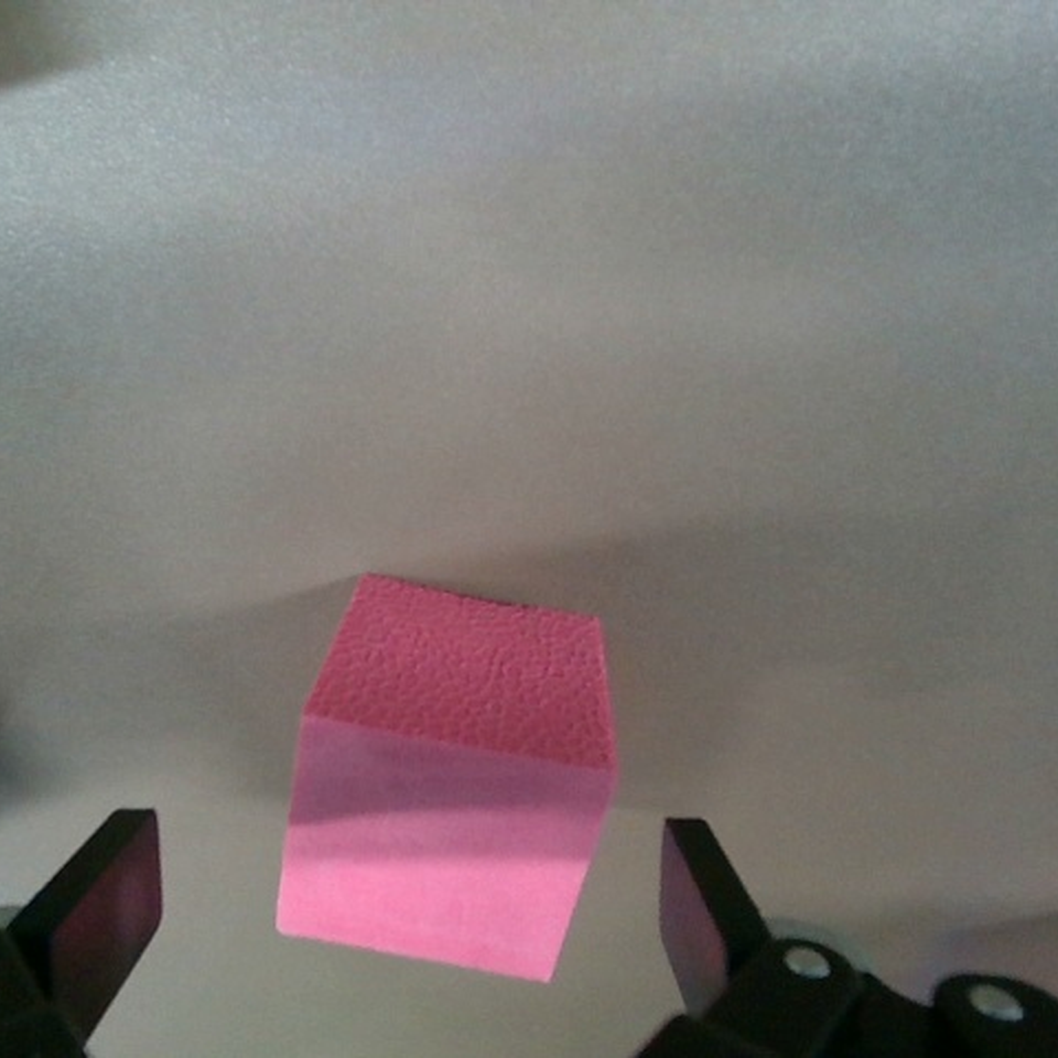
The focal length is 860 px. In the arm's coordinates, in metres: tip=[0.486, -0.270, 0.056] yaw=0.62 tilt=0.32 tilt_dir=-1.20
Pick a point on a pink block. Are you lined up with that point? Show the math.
Pink block: at (455, 750)
Going straight down, the gripper lands at: (415, 841)
Error right in the image ~ 0.008 m
Error up in the image ~ 0.023 m
Image right, in the arm's axes = (cos(yaw), sin(yaw)) = (cos(0.62), sin(0.62)) = (0.814, 0.581)
Image up, in the arm's axes = (-sin(yaw), cos(yaw)) = (-0.581, 0.814)
Move = error right * image right + error up * image up = 0.008 * (0.814, 0.581) + 0.023 * (-0.581, 0.814) = (-0.007, 0.023) m
Target = tip + move = (0.486, -0.270) + (-0.007, 0.023) = (0.479, -0.247) m
Length of the move = sqrt((-0.007)**2 + 0.023**2) = 0.024 m
Lined up (within 0.02 m)? 0.024 >= 0.02, so no
